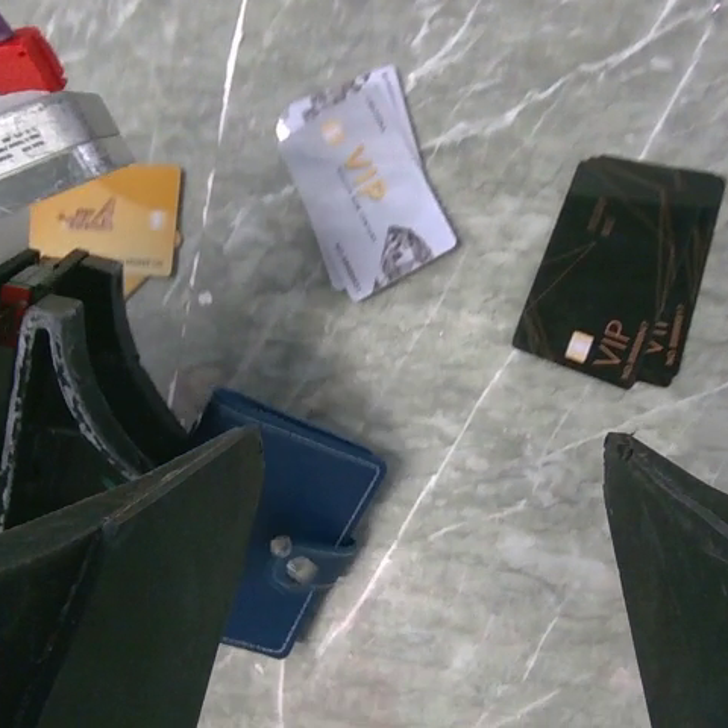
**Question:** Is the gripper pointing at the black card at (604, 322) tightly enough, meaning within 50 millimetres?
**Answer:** No.

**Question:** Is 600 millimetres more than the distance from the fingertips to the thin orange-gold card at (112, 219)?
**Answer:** Yes.

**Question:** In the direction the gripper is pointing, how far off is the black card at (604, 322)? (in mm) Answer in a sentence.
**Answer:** Along the tool axis, the black card at (604, 322) sits beyond the tool tip by 108 millimetres.

